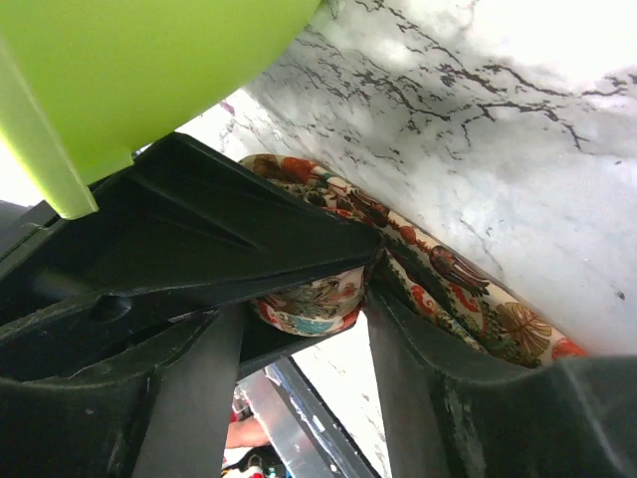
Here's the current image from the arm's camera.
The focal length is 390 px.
> How far is the surface at <215, 59> from me, looking through this camera?
around 8.0 centimeters
> How far into the scene is the surface at <433, 63>, counting from the camera?
around 8.6 centimeters
> does the surface at <509, 118> sit further than 3 centimeters away from the lens
Reply YES or NO.
YES
> Quick one: the surface at <607, 150> nearer the lens than the surface at <546, 286>? Reply YES or NO.
YES
